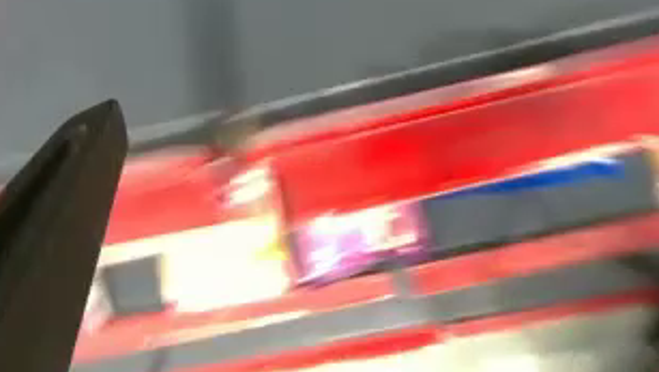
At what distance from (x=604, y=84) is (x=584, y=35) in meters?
0.016

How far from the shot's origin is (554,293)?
95.8cm

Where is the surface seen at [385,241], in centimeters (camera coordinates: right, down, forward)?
(4.7, 4.8, 61.4)

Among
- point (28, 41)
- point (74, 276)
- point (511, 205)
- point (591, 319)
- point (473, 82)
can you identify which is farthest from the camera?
point (591, 319)

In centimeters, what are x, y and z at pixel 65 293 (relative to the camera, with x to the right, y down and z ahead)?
(-4.0, 1.6, 10.8)

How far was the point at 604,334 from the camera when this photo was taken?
39.04 inches

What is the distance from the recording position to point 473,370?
3.363 ft

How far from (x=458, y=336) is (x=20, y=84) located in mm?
842

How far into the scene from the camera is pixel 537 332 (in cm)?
100.0

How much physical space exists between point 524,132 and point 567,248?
0.409m

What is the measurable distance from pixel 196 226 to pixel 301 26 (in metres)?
0.083

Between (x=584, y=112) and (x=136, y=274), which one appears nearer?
(x=584, y=112)

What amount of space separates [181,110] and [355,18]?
0.065m

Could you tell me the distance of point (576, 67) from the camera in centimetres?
21.1

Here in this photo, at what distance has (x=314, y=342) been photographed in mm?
1011

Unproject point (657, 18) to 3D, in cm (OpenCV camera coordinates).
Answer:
(9.8, -5.0, 20.7)

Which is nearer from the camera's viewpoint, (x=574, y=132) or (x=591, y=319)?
(x=574, y=132)

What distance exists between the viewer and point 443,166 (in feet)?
0.777

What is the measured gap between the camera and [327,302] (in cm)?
64.6

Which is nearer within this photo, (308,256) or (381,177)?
(381,177)

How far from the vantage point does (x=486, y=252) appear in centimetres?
60.9

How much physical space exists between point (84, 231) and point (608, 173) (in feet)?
1.813

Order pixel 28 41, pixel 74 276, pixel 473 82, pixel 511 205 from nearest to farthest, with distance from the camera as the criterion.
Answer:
pixel 74 276 < pixel 473 82 < pixel 28 41 < pixel 511 205
